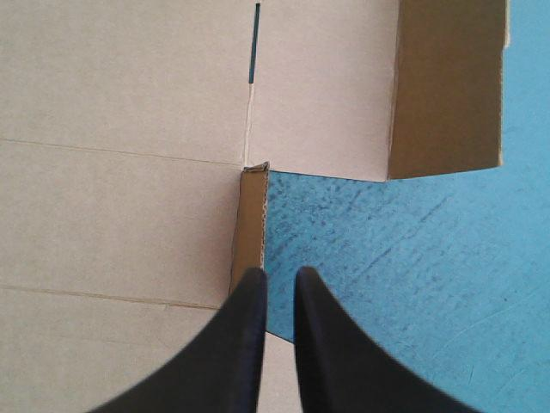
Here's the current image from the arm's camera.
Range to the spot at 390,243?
Roughly 29.9 cm.
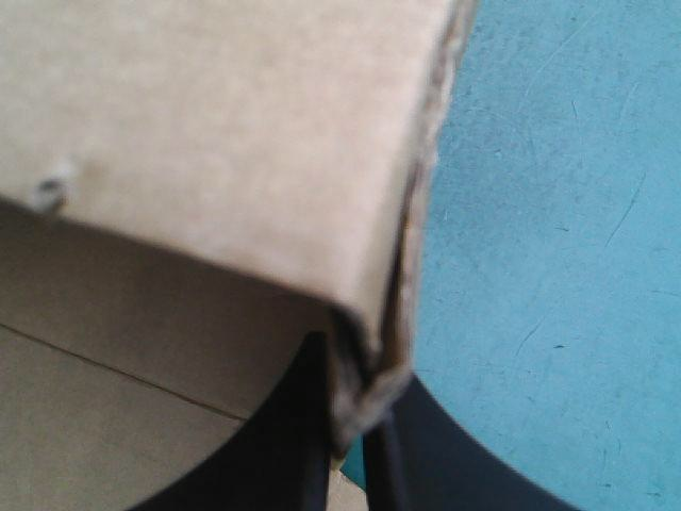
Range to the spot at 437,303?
Roughly 25.1 cm.
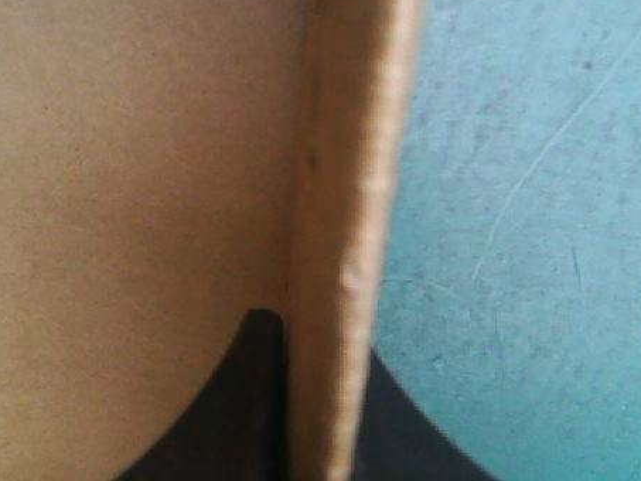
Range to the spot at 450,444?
Roughly 8.1 cm.
